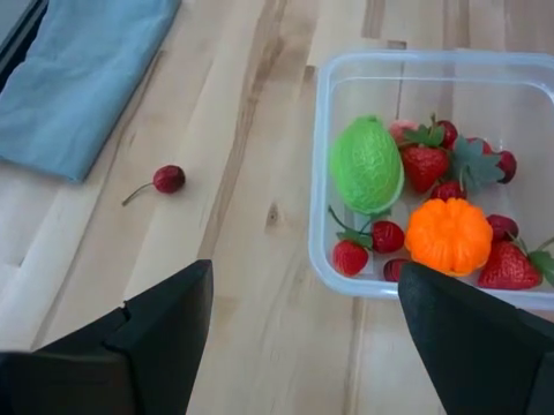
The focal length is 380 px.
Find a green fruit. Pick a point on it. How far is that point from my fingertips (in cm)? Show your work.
Where the fingertips would meet: at (308, 277), depth: about 11.0 cm
Green fruit: at (366, 166), depth: about 24.3 cm
Ahead = object depth - fingertip depth = 24.3 - 11.0 = 13.3 cm
Right of the fingertips: about 5.0 cm
Down from the fingertips: about -4.9 cm
Total distance = sqrt(ahead^2 + right^2 + down^2) = sqrt(13.3^2 + 5.0^2 + (-4.9)^2) = 15.0 cm
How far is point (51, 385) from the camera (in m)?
0.041
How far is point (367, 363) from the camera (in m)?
0.239
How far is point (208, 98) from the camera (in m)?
0.339
